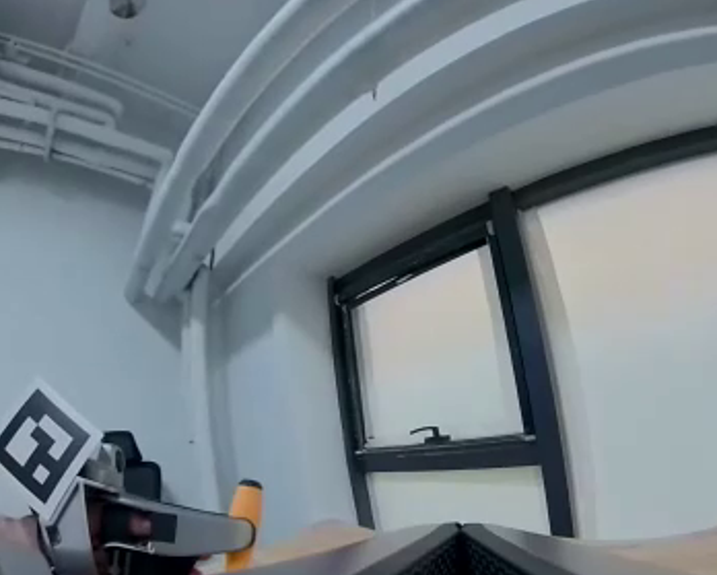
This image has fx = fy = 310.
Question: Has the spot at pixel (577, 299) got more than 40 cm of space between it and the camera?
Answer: Yep.

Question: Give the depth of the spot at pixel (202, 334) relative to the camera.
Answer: Roughly 163.9 cm.

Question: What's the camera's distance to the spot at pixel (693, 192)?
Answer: Roughly 59.5 cm.

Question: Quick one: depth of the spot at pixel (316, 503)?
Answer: Roughly 105.3 cm.

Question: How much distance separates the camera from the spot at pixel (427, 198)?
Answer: Roughly 105.5 cm.

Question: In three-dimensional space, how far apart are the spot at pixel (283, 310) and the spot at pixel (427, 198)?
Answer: Roughly 71.8 cm.

